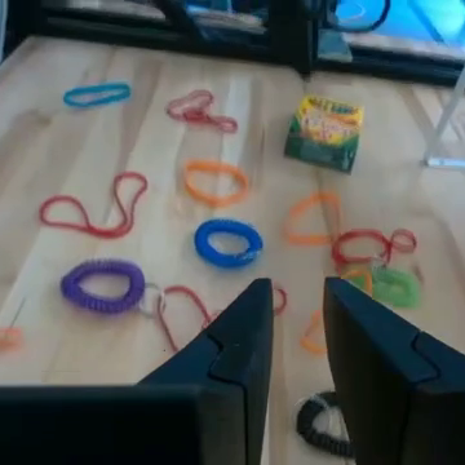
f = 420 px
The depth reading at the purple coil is 0.276 m.
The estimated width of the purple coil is 0.055 m.
